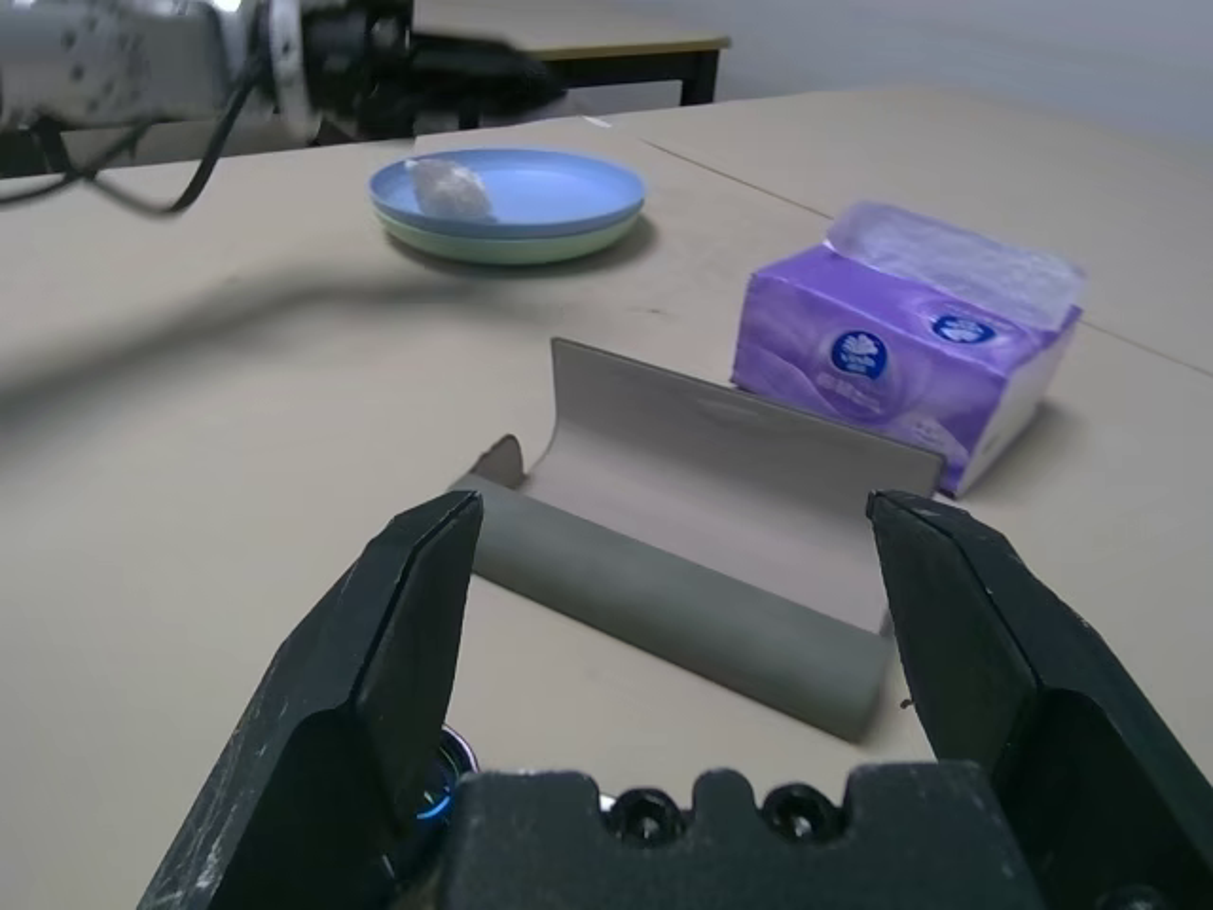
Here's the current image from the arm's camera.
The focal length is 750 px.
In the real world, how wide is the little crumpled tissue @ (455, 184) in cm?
4.5 cm
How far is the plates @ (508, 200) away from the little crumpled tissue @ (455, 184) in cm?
9.6 cm
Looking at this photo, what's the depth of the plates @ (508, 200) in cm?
55.9 cm
